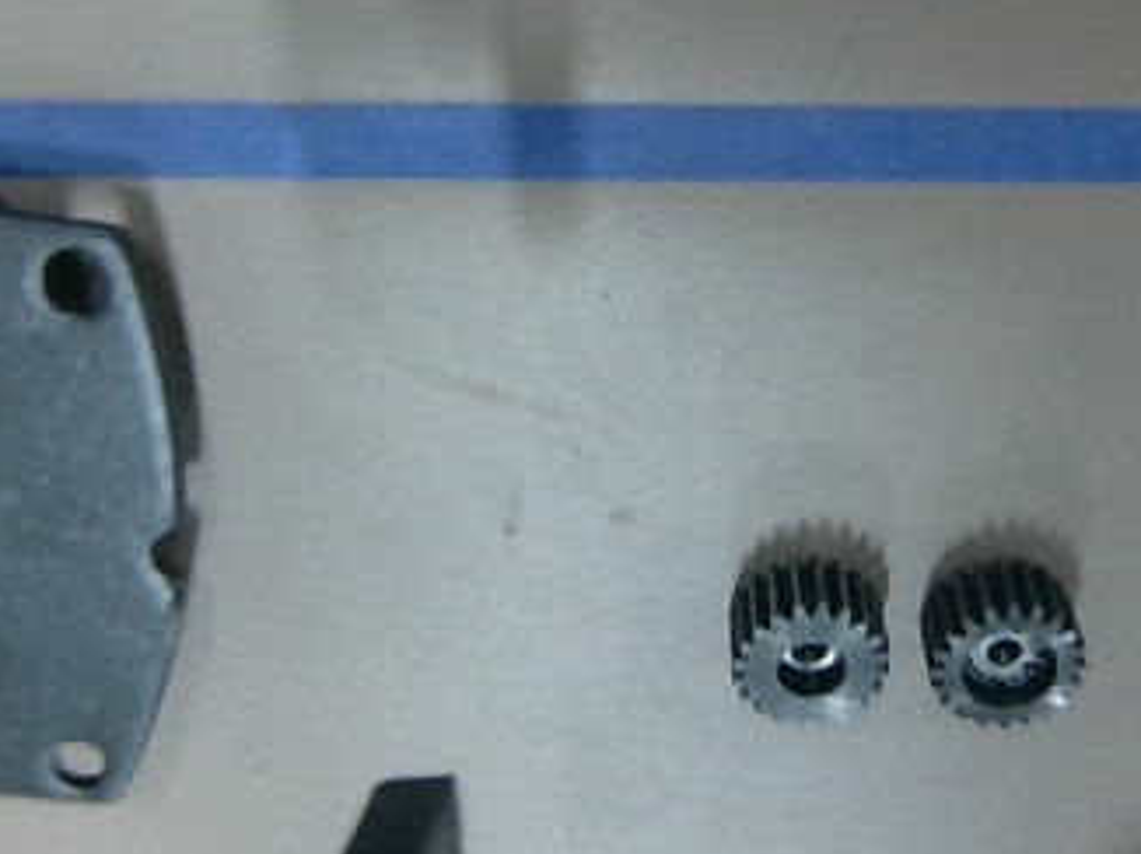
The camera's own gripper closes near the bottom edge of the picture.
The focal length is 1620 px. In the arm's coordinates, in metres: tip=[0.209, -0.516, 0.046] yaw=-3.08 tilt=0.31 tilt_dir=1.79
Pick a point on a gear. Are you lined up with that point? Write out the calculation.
Gear: at (1002, 631)
Where the gripper would land: (827, 483)
Gap right in the picture ≈ 0.022 m
Gap up in the picture ≈ -0.018 m
Picture right, in the arm's axes = (cos(yaw), sin(yaw)) = (cos(-3.08), sin(-3.08)) = (-0.998, -0.062)
Picture up, in the arm's axes = (-sin(yaw), cos(yaw)) = (0.062, -0.998)
Move = gap right × picture right + gap up × picture up = 0.022 × (-0.998, -0.062) + (-0.018) × (0.062, -0.998) = (-0.023, 0.017) m
New position = tip + move = (0.209, -0.516) + (-0.023, 0.017) = (0.186, -0.499) m
Length of the move = √((-0.023)² + 0.017²) = 0.029 m
Lined up (within 0.02 m)? 0.029 ≥ 0.02, so no
